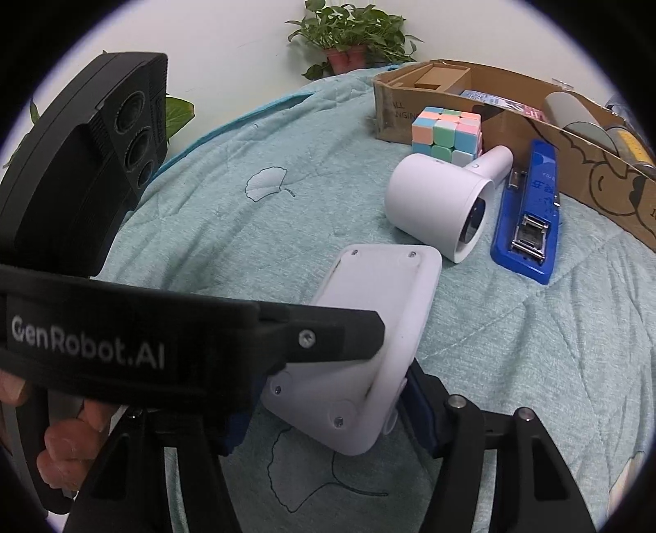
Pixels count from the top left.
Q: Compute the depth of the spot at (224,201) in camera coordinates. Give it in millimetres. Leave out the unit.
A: 256
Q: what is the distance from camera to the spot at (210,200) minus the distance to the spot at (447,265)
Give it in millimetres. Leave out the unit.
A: 118
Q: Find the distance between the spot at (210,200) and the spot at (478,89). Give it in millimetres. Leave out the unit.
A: 457
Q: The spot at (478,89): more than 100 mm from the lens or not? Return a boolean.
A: True
